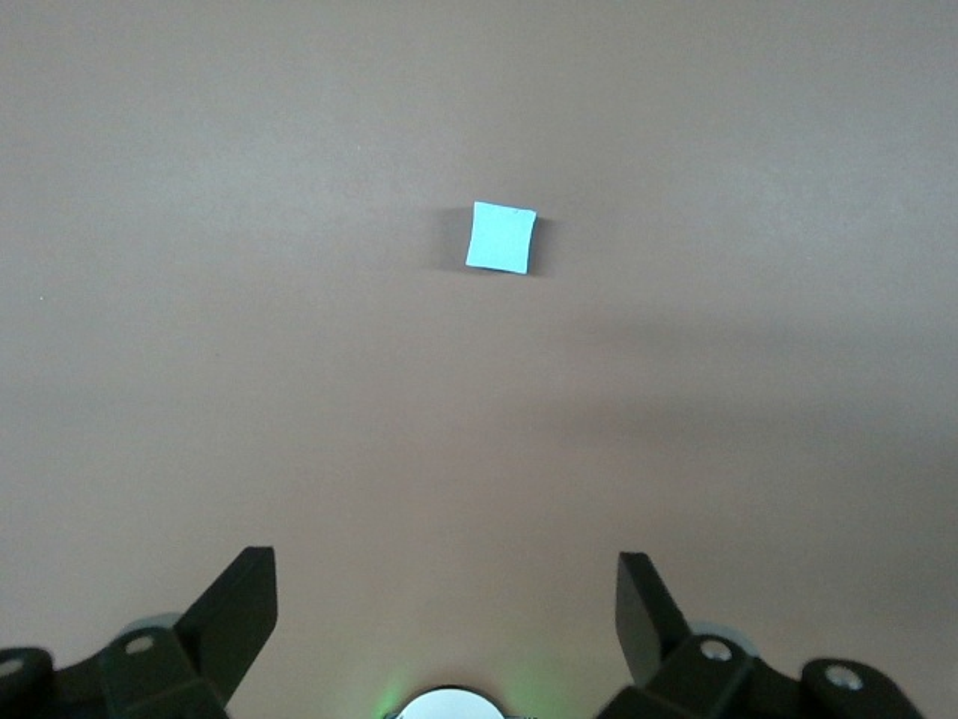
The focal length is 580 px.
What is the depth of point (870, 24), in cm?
55.0
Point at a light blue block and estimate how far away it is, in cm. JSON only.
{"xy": [500, 240], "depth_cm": 54.0}
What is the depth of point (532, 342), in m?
0.615
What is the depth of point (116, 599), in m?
0.678
